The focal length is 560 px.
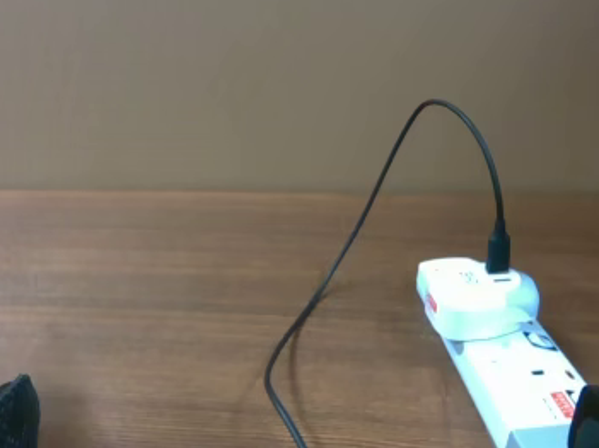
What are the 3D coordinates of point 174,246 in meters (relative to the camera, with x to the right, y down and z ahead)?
(-0.120, 0.021, 0.539)

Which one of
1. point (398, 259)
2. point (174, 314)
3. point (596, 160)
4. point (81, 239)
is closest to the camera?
point (174, 314)

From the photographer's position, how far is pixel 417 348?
0.396m

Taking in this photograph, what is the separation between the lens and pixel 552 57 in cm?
56.7

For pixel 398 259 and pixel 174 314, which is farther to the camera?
pixel 398 259

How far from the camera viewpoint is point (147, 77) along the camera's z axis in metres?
0.605

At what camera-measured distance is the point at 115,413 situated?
0.348 m

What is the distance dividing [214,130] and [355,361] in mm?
344

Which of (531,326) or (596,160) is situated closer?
(531,326)

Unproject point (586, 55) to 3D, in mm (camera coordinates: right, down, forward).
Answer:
(298, -176, 564)

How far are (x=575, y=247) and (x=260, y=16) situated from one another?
38.8 cm

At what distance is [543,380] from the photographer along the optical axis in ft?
1.083

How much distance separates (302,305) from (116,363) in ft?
0.478

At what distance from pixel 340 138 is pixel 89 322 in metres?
0.333

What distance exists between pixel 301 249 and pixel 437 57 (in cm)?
25.1

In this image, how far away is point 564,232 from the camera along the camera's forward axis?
21.61 inches

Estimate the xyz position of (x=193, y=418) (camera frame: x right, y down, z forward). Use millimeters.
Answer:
(-65, 119, 343)

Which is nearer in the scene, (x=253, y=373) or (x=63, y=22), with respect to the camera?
(x=253, y=373)

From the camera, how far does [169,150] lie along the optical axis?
644 millimetres

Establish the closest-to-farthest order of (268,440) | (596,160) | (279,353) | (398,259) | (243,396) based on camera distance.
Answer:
(268,440) < (243,396) < (279,353) < (398,259) < (596,160)

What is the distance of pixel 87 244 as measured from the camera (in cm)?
54.6

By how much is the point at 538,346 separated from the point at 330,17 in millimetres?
378

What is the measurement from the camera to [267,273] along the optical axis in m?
0.490
